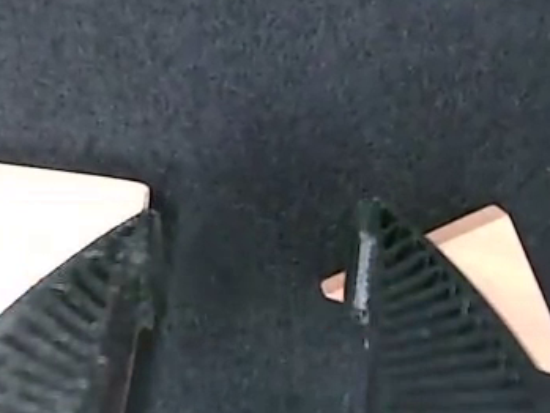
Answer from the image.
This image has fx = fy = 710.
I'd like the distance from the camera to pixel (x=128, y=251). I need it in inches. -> 4.5 inches.
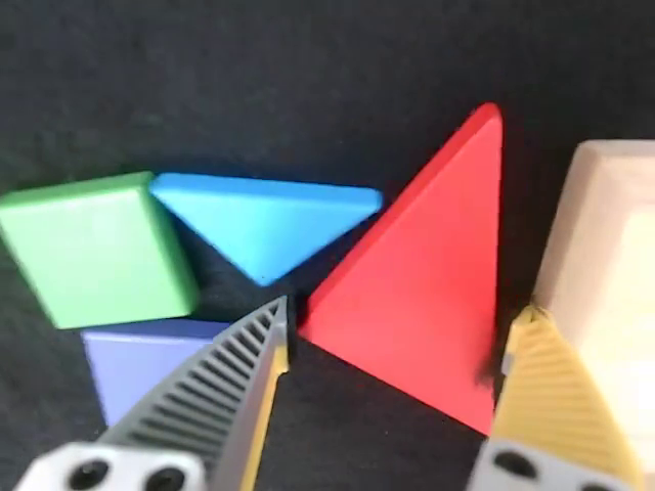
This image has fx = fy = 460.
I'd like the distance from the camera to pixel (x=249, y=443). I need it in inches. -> 3.6 inches.
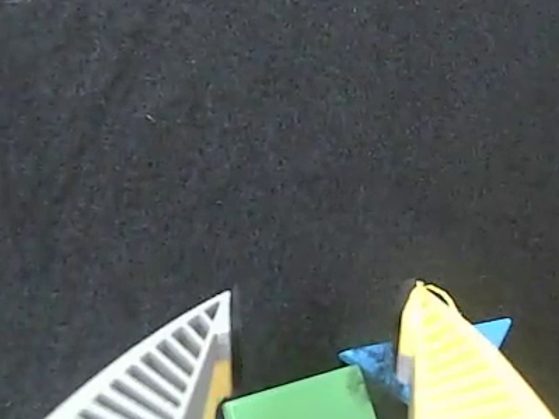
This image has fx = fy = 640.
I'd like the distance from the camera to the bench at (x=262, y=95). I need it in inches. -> 7.5 inches.
